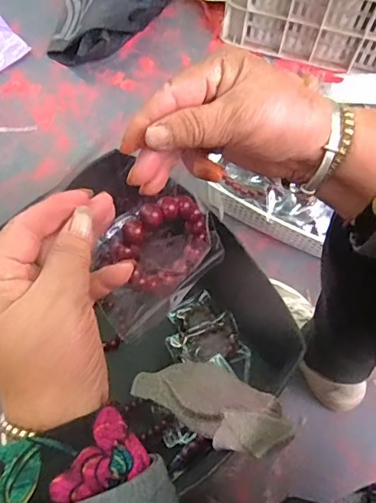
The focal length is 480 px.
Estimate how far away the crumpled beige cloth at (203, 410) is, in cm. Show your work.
Edge pixels: (141, 372), (283, 447)
Physical size ≈ 21.8 cm
Size in the image = √((283 - 141)² + (447 - 372)²) = 161 px
Depth = focal length · physical size / size in the image = 480 · 21.8 / 161 = 65.0 cm
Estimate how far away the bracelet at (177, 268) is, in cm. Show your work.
Edge pixels: (115, 247), (209, 246)
Physical size ≈ 6.6 cm
Size in the image = √((209 - 115)² + (247 - 246)²) = 94 px
Depth = focal length · physical size / size in the image = 480 · 6.6 / 94 = 33.7 cm
